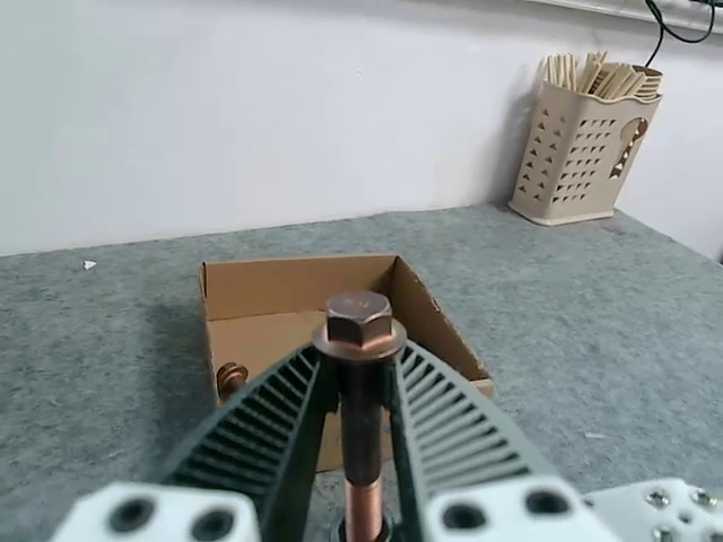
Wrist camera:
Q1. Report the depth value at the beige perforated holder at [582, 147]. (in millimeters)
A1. 581 mm.

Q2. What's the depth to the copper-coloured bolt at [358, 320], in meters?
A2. 0.117 m.

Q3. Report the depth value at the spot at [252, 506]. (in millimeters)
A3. 77 mm.

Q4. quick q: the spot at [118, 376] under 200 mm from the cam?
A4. No.

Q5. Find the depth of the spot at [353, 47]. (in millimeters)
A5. 478 mm.

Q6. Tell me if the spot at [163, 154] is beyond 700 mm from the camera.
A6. No.

